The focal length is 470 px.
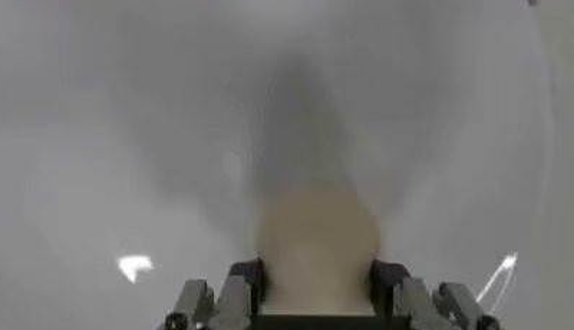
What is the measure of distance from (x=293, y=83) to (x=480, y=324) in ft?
0.48

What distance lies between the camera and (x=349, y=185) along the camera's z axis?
252 mm

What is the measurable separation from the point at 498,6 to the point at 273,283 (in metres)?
0.19

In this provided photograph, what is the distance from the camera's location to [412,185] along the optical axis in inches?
10.11

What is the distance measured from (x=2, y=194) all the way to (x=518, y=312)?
282mm

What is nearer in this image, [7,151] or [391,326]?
[391,326]

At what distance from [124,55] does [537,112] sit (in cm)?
22.3

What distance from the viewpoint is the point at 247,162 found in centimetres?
24.4

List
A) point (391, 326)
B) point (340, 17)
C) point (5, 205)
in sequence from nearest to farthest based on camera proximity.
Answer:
point (391, 326) < point (5, 205) < point (340, 17)

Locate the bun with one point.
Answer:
(319, 253)

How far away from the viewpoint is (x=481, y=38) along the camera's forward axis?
25.2 centimetres

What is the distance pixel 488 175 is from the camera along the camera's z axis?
0.26 metres

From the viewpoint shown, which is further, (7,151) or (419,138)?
(419,138)

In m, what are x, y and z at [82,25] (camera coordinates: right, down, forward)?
(-0.098, -0.067, 0.226)

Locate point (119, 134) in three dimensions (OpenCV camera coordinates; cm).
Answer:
(-8.2, -1.5, 23.2)

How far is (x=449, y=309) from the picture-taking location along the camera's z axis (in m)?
0.17

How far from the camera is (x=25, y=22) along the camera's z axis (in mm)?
218

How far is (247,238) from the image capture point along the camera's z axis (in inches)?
9.63
